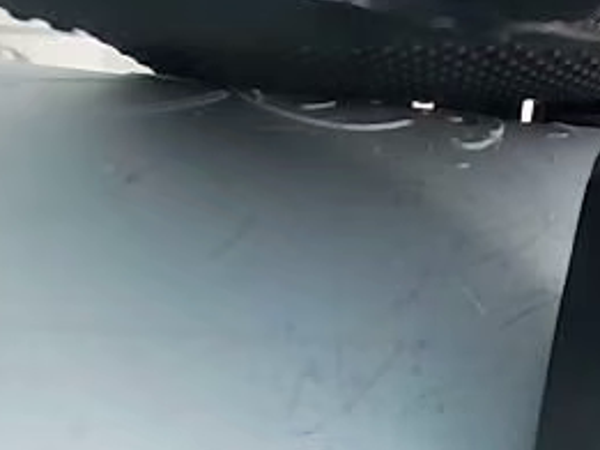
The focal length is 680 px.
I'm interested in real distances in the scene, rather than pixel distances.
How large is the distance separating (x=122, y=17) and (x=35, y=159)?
0.070ft

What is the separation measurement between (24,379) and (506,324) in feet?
0.172

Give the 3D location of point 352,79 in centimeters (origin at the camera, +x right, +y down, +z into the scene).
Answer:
(0.6, -1.6, 7.9)

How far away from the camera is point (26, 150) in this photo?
0.268ft

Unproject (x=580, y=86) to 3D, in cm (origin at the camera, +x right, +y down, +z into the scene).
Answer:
(3.1, -1.6, 7.4)

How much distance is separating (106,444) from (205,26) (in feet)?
0.147

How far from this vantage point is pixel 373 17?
63 millimetres

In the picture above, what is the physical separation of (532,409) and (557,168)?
0.029 metres

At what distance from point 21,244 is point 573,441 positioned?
0.060 metres

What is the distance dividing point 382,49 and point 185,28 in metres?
0.019

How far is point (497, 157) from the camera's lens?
0.265ft

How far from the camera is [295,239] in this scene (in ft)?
0.255

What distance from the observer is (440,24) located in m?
0.060

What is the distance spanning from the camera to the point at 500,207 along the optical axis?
0.255ft

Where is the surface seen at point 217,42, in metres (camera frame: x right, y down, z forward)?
(-0.008, -0.018, 0.072)

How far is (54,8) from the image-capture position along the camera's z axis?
6.8 centimetres

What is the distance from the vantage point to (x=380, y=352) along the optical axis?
75 mm

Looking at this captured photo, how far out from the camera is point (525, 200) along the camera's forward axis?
7.8 centimetres
